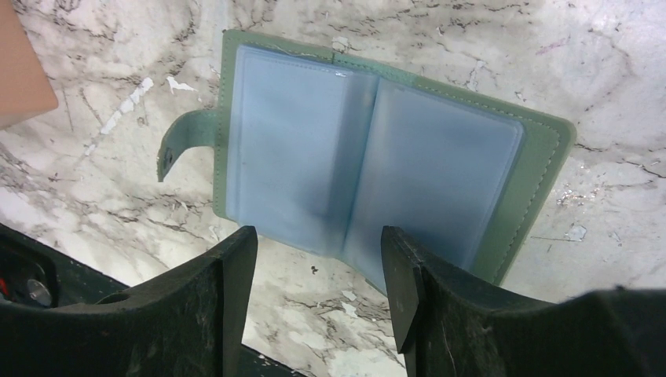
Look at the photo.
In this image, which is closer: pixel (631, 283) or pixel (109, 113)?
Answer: pixel (631, 283)
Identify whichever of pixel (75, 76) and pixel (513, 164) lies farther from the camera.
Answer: pixel (75, 76)
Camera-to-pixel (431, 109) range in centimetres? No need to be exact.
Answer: 14
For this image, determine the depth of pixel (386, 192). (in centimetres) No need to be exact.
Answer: 16
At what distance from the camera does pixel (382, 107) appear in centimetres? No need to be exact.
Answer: 15
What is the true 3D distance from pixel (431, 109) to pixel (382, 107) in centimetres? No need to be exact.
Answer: 2
